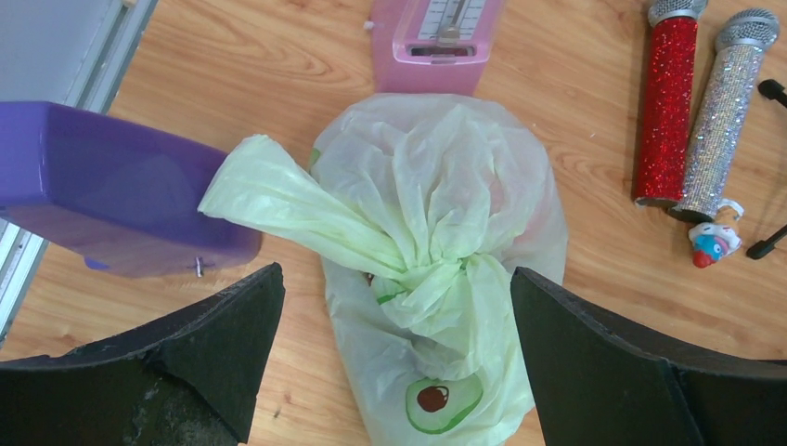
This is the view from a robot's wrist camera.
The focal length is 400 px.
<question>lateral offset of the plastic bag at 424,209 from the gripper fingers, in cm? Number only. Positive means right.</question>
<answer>1.6</answer>
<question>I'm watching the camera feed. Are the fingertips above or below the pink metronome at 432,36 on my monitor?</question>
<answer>below</answer>
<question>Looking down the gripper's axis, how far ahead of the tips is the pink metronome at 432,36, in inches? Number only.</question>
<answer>8.7</answer>
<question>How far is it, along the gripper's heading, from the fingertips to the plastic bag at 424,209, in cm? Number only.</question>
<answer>8.9</answer>
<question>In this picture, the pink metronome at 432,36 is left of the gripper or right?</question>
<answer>right</answer>
